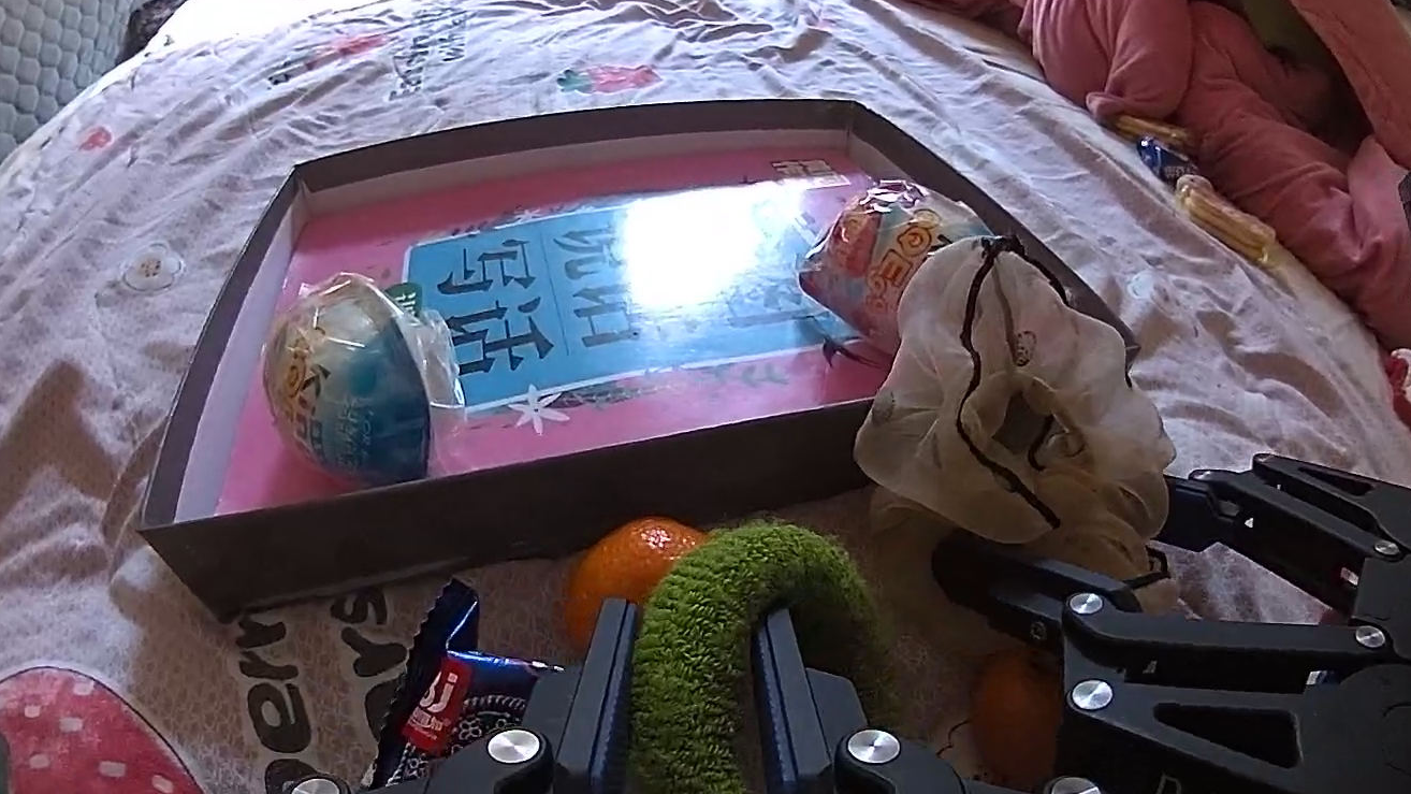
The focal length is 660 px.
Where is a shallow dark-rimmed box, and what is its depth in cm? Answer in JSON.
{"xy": [261, 557], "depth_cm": 13.5}
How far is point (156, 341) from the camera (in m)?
0.208
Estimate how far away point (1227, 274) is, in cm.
29.9
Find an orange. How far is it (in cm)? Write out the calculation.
Location: (625, 566)
Edges: (565, 628), (672, 520)
Size in the image = √((672 - 565)² + (628 - 520)²) = 152 px
Physical size ≈ 3.3 cm
Distance from the camera = focal length × physical size / size in the image = 660 × 3.3 / 152 = 14.3 cm
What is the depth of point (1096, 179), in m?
0.372
